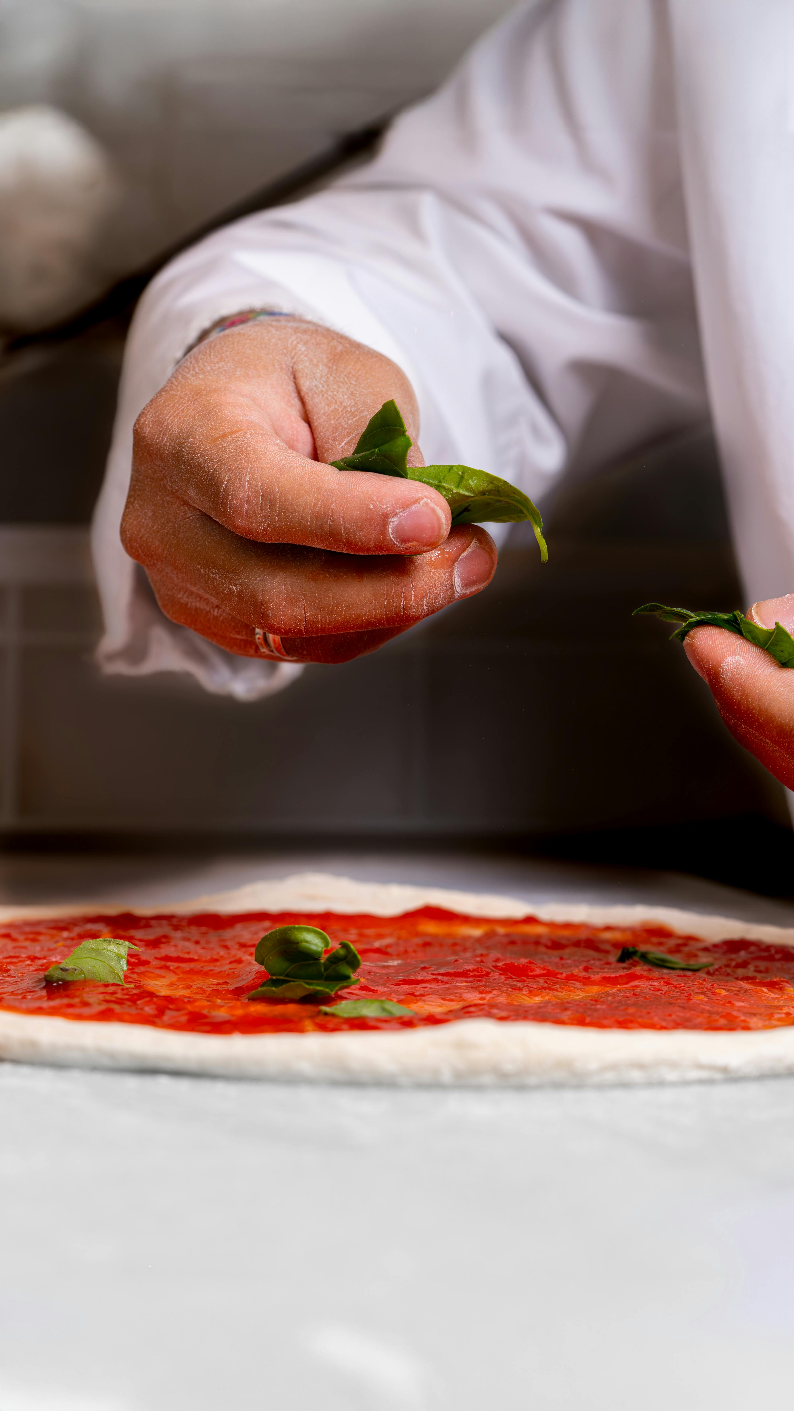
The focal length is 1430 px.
Q: which is nearer, the surface at (601, 1090) or the surface at (740, 318)
A: The surface at (601, 1090)
Q: The surface at (76, 1051) or the beaded wristband seen at (236, 323), farther from camera?
A: The beaded wristband seen at (236, 323)
Q: What's the distance between the surface at (740, 318) and the surface at (76, 1051)?
A: 11.8 inches
Q: What's the camera depth reading for the surface at (524, 227)?
A: 20.5 inches
Q: Checking: how far is the surface at (524, 227) from the beaded wristband seen at (236, 323)?
A: 5.8 inches
